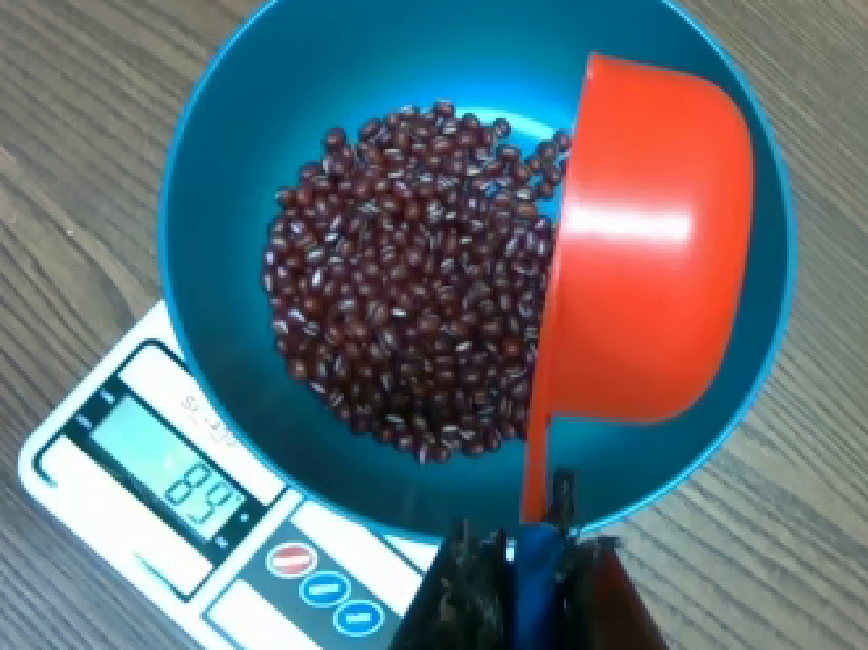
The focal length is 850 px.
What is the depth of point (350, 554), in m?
0.276
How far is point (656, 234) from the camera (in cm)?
12.7
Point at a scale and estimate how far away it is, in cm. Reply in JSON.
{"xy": [274, 577], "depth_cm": 27.3}
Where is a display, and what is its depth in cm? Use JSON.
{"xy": [132, 436], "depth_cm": 27.5}
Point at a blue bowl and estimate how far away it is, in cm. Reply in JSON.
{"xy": [465, 17], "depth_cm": 26.7}
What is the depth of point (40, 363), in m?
0.290
